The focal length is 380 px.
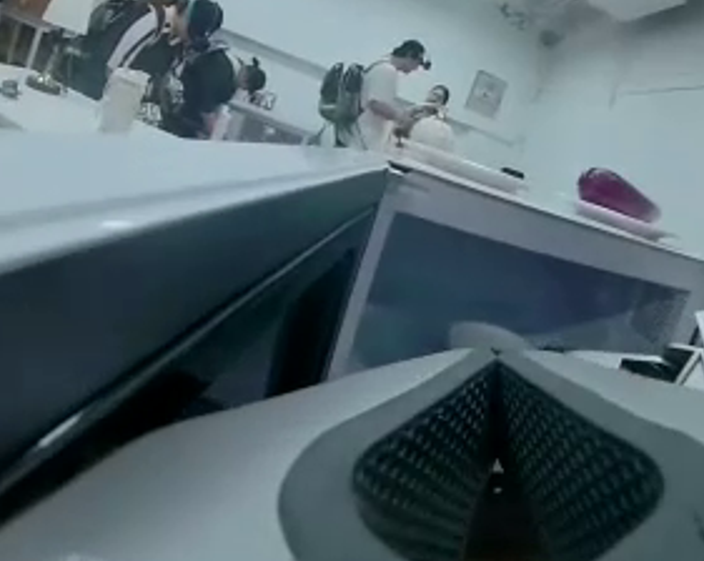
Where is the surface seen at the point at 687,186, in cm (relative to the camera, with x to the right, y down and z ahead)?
(205.8, -47.4, 169.4)

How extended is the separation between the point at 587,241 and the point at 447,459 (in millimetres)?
222

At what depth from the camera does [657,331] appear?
295 mm

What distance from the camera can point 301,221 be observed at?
0.11 meters

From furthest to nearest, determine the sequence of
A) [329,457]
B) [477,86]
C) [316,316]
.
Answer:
[477,86], [316,316], [329,457]

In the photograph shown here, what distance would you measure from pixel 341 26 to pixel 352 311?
443.7 cm

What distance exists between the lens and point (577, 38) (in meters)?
3.20

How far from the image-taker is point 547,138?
3.56 m

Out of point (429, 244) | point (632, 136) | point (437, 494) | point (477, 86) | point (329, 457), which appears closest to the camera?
point (329, 457)

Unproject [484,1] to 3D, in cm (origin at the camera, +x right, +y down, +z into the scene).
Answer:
(138.2, -332.4, 352.5)

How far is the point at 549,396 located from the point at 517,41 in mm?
5056

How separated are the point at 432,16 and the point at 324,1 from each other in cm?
126.9

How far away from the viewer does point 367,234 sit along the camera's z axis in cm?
23.8

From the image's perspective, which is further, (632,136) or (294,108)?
(294,108)

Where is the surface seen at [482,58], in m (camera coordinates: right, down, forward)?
(1.438, -2.656, 3.852)

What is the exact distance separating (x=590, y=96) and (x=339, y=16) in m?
2.94

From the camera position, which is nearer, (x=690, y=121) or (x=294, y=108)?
(x=690, y=121)

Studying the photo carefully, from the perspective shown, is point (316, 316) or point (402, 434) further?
point (316, 316)

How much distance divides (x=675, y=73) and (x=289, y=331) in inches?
125.59

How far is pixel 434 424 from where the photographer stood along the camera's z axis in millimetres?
91

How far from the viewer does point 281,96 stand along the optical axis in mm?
3993

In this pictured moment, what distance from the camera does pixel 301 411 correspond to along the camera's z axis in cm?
8.9

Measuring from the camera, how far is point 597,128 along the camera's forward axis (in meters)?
2.70
